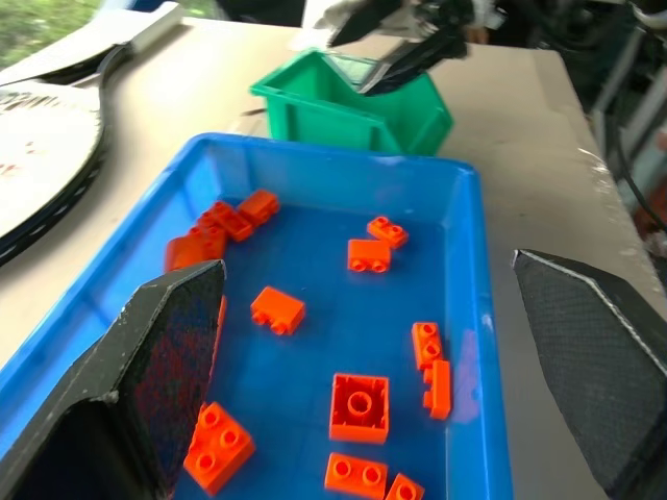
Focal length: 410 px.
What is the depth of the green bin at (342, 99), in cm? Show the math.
Real span ~ 18.1 cm
Opposite edges: (250, 89), (449, 112)
Span in pixels = sqrt((449 - 250)**2 + (112 - 89)**2) = 200 px
Distance = focal length * real span / span in pixels = 410 * 18.1 / 200 = 37.1 cm
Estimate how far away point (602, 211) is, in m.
0.365
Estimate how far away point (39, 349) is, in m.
0.201
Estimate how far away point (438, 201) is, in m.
0.329
